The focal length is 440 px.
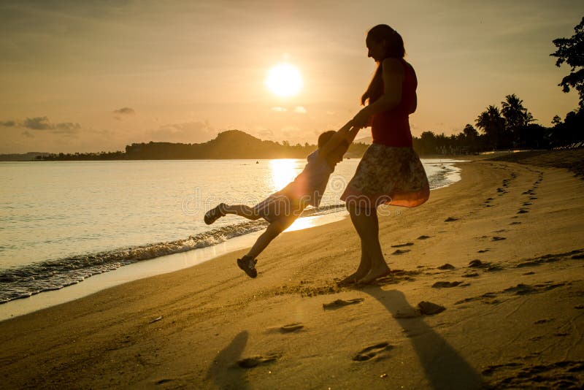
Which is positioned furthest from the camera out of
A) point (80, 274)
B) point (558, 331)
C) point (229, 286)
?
point (80, 274)

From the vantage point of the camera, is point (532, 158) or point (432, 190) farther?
point (532, 158)

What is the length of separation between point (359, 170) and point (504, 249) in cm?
209

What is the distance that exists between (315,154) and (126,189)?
35.0m

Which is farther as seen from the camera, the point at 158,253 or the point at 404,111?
the point at 158,253

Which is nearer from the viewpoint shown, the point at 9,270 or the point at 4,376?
the point at 4,376

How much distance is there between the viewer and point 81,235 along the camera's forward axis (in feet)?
44.0

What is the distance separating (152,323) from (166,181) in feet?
157

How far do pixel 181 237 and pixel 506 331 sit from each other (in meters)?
9.91

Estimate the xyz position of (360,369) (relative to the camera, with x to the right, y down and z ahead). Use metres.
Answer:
(0.36, 0.92, 2.31)

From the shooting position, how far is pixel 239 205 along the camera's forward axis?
478cm

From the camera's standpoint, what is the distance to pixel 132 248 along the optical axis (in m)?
10.2

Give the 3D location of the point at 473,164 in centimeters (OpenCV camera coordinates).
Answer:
(2246, -375, 5444)

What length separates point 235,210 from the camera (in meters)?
4.67

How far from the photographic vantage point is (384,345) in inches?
102

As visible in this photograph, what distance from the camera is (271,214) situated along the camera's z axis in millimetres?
4566

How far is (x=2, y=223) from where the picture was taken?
17484 mm

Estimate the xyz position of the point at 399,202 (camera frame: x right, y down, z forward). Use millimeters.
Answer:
(1037, 74, 4234)

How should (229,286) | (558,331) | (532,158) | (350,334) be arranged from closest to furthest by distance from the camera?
(558,331)
(350,334)
(229,286)
(532,158)

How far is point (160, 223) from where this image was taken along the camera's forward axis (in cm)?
1499

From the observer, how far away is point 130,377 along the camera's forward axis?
271 cm

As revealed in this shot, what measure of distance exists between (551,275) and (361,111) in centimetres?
202

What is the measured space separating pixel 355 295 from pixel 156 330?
1.73 m
